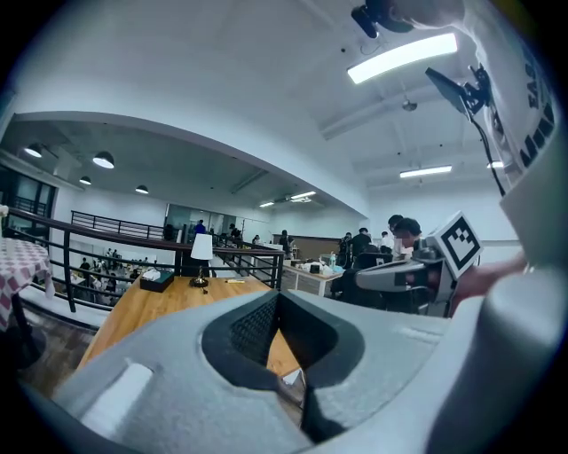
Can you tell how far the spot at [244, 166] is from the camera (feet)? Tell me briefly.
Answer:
That's 14.3 feet.
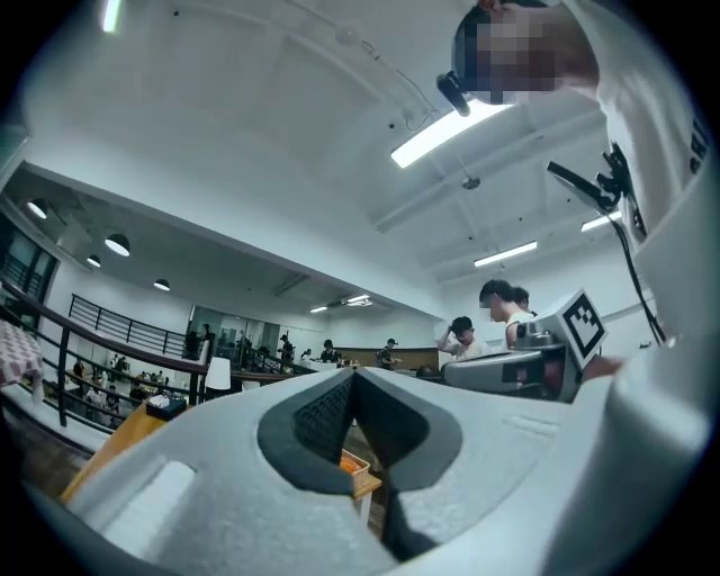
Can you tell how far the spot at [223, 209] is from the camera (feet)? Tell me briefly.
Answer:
That's 4.4 feet.
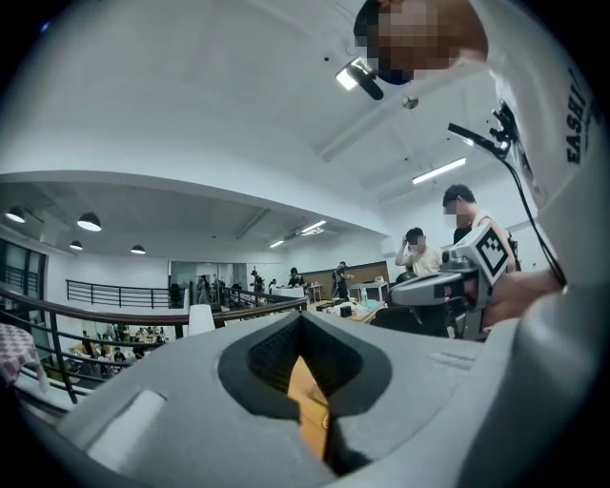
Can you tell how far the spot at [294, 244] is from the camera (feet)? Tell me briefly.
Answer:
That's 18.9 feet.
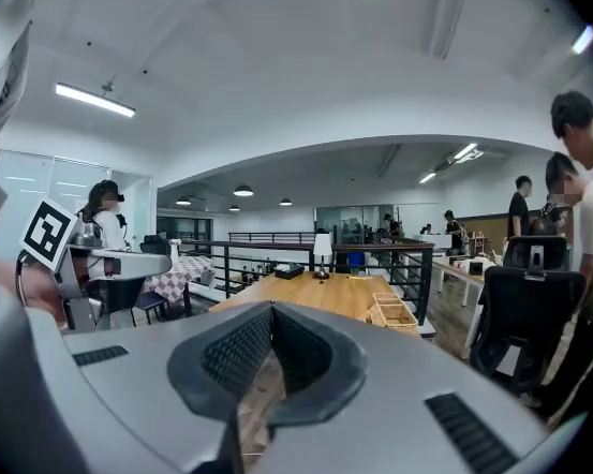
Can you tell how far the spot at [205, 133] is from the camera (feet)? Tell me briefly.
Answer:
That's 7.5 feet.
